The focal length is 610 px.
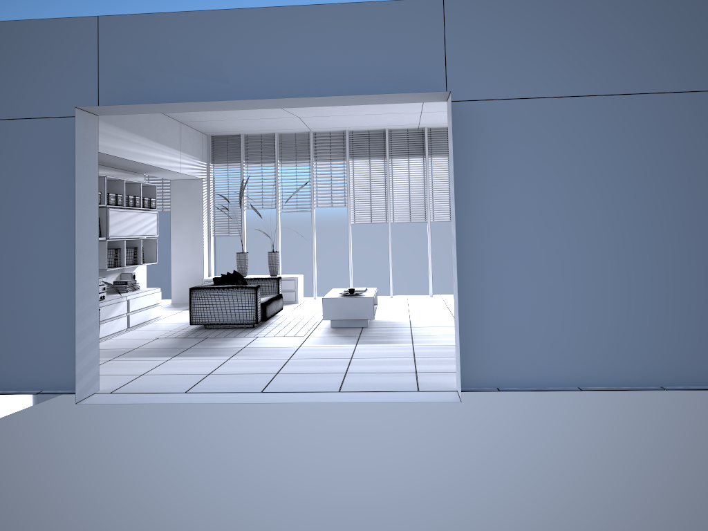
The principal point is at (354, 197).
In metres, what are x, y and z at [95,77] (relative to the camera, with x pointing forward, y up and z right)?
(5.01, 0.99, -2.12)

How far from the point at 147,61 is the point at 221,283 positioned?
382 cm

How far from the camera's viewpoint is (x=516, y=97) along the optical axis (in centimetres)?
475

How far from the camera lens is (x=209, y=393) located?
4.71m

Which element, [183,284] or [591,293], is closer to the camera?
[591,293]

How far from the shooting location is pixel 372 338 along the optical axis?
6905mm

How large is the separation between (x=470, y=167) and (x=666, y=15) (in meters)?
1.90

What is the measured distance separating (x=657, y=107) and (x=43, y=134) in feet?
16.1

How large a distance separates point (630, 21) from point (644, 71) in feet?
1.33

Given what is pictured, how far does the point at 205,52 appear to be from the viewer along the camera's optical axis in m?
4.96

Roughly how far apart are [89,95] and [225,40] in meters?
1.21

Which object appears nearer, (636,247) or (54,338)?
(636,247)

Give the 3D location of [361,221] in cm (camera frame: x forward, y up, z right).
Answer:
(1110, -43, 13)

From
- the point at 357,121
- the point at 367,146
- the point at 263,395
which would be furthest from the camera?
the point at 367,146

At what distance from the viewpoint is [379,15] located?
4.87 m

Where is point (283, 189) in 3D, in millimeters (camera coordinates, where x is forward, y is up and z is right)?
(11243, 159, -1308)

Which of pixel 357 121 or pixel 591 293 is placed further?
pixel 357 121

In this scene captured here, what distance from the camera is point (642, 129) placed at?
15.3ft

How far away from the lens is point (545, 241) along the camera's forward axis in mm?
4680

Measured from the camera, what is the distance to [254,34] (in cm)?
493

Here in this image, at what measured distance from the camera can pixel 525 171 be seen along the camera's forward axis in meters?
4.72

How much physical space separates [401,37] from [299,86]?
0.90m

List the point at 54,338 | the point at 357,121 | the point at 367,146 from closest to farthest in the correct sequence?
the point at 54,338 < the point at 357,121 < the point at 367,146
